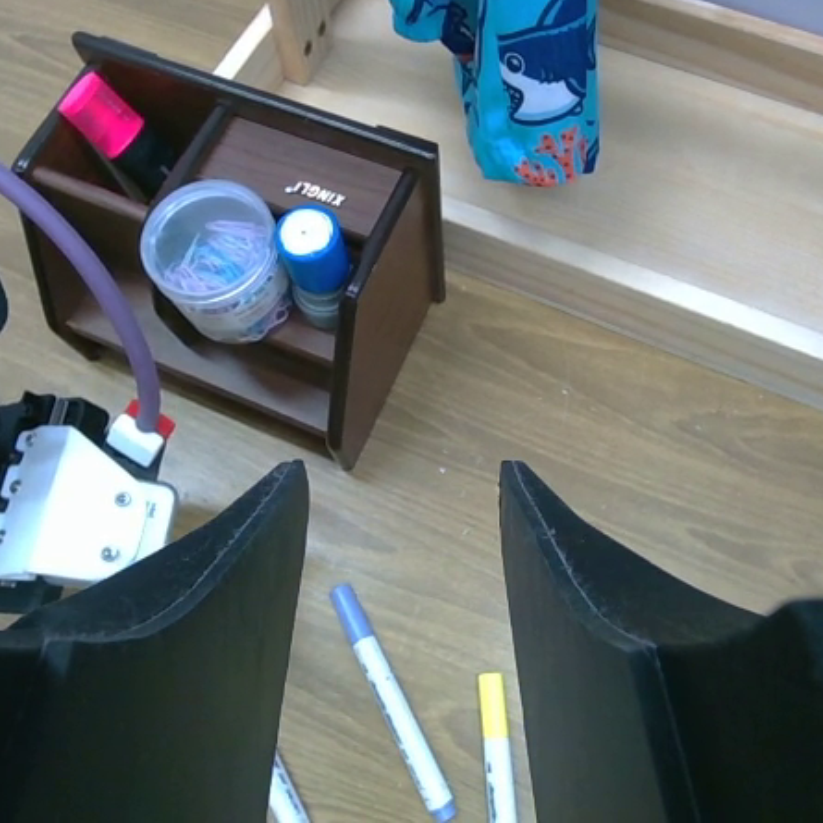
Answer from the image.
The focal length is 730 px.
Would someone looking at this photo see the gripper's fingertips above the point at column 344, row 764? Yes.
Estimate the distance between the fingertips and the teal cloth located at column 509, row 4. Approx. 230 mm.
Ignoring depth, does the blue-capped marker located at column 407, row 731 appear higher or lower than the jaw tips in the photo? Lower.
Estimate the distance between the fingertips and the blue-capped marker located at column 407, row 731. Approx. 262 mm.
